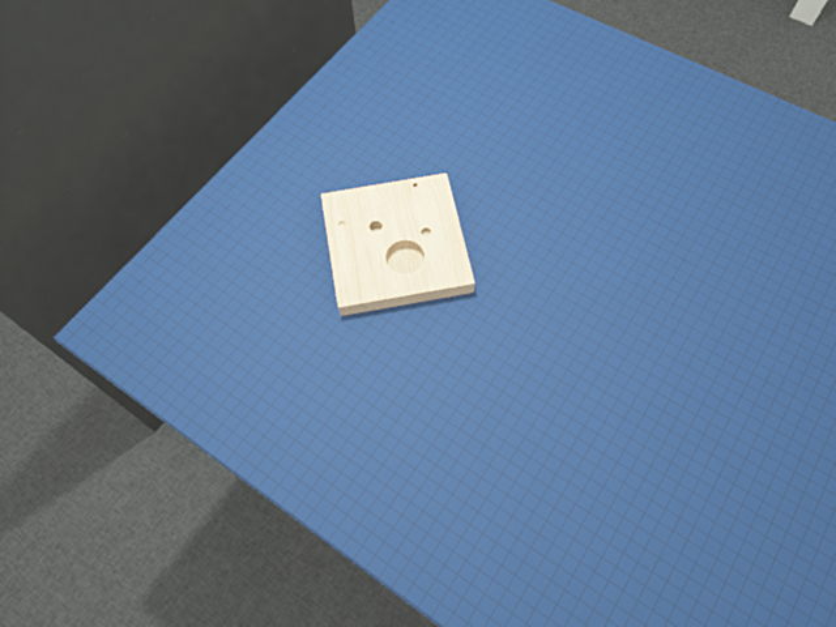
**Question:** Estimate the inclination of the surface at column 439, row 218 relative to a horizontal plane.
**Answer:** ~0°

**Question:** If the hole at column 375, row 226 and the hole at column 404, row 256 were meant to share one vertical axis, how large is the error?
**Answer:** ~6.2cm

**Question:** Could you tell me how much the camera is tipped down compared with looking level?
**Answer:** ~64°

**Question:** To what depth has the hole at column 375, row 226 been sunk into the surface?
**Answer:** ~1.5cm

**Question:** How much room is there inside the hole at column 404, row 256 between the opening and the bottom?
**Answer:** ~1.7cm

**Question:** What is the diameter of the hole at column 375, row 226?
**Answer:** ~1.8cm

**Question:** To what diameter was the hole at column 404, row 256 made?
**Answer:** ~5.1cm

